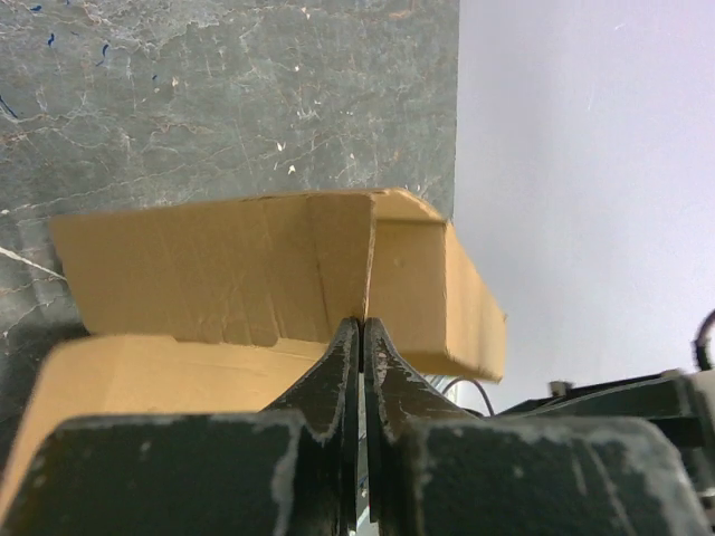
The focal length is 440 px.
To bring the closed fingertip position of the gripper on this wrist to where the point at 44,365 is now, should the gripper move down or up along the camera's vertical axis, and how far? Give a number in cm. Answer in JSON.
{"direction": "down", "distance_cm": 3.4}

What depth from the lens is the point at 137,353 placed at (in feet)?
0.870

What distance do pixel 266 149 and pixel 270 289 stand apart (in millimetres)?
224

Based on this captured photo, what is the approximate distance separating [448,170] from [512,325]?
1.101 feet

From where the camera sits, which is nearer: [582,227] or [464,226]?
[582,227]

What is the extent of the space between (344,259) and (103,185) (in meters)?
0.177

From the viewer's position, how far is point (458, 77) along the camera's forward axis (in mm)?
800

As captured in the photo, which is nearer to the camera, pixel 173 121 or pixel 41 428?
pixel 41 428

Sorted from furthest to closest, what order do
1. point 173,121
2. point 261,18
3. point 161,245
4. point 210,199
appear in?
1. point 261,18
2. point 210,199
3. point 173,121
4. point 161,245

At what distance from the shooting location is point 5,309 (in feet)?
0.698

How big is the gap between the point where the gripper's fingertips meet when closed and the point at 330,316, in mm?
21

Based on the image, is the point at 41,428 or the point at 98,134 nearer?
the point at 41,428

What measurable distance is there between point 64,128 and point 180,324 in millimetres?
125

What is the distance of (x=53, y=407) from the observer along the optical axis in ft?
0.737

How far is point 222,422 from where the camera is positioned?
0.113ft

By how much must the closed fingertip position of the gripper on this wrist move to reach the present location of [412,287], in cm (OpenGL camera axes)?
(2.6, 0.9, -6.3)

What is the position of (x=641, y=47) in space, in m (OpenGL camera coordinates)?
(0.441, 0.350, -0.686)

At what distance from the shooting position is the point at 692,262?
710 millimetres

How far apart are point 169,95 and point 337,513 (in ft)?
0.944

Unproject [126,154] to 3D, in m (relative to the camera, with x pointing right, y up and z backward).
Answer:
(-0.142, 0.068, -0.259)

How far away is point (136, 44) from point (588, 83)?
720 mm

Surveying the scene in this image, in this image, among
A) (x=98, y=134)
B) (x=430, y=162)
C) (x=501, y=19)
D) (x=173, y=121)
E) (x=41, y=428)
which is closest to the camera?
(x=41, y=428)

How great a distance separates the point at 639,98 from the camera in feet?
2.298

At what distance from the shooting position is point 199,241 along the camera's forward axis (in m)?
0.183

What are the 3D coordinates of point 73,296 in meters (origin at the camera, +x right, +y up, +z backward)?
(-0.159, -0.016, -0.236)

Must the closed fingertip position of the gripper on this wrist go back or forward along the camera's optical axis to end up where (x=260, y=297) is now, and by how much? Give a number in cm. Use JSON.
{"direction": "forward", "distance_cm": 3.0}

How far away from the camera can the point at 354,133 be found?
0.491 meters
